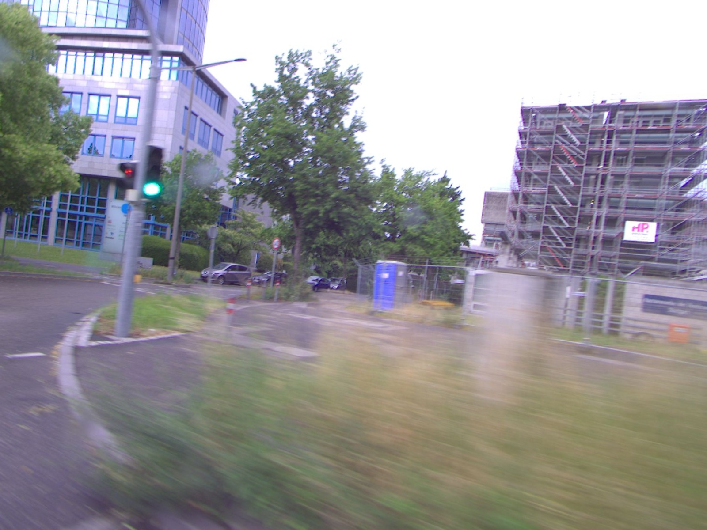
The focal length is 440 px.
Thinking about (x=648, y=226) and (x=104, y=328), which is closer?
(x=104, y=328)

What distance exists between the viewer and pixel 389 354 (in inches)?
318

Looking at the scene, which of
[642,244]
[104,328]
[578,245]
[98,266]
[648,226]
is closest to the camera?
[104,328]

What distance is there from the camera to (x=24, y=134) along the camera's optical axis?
669 inches

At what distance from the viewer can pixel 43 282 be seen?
15.5m

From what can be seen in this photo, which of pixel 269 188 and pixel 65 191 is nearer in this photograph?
pixel 65 191

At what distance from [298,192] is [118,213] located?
20.5m

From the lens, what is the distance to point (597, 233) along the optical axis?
48.3 metres

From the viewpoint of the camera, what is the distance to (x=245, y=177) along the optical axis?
21536 mm

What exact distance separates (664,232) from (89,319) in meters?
53.9

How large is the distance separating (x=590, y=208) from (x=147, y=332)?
51390 mm

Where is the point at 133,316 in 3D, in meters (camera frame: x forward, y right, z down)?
(8.56, -4.43, 1.00)

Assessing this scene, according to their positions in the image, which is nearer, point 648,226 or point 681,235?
point 648,226

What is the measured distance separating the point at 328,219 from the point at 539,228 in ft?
120

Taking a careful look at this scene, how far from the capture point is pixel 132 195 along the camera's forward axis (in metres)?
7.07

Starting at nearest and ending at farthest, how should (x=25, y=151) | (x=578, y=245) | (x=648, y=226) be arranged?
(x=25, y=151)
(x=648, y=226)
(x=578, y=245)

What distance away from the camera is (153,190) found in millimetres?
7163

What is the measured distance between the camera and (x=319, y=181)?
1998 centimetres

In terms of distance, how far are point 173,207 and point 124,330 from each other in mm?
20884

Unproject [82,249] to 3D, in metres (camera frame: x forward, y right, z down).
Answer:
(39.83, -25.37, -1.41)

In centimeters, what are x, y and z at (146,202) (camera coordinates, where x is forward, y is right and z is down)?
(716, -347, -99)

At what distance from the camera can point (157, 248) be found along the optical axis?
34932mm

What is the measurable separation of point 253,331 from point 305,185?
12091mm
